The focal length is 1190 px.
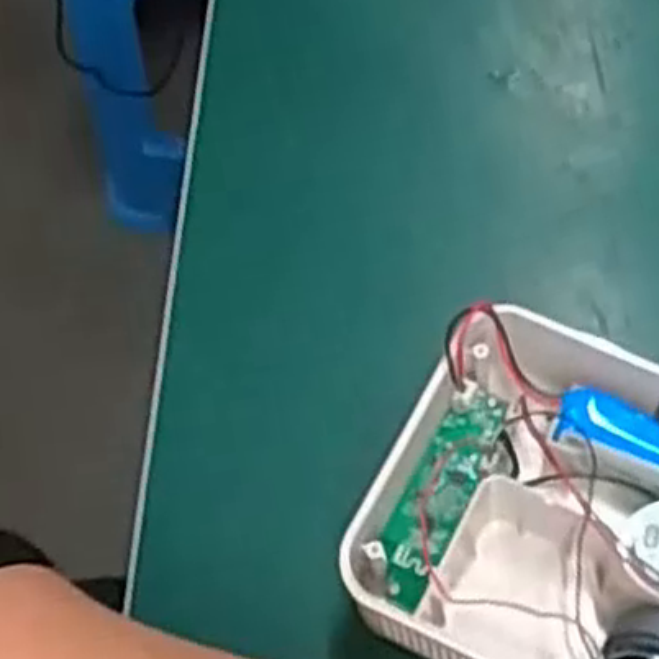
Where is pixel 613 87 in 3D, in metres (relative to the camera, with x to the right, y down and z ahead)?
(0.109, -0.093, 0.441)

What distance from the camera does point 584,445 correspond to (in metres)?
0.349

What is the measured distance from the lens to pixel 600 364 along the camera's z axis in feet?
1.145

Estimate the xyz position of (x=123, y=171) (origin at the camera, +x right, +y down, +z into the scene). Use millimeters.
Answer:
(-200, -159, 1212)

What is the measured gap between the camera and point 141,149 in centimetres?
118.0

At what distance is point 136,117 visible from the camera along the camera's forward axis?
3.668 ft

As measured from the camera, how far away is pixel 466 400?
1.196ft

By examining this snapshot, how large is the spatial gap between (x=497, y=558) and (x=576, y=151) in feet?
0.520

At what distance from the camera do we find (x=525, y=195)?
0.431 metres

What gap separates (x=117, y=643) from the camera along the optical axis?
0.318 meters

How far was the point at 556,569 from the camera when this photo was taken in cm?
35.6

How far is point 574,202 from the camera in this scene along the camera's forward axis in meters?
0.425

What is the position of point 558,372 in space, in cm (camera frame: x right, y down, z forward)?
(7.0, 1.3, 35.5)
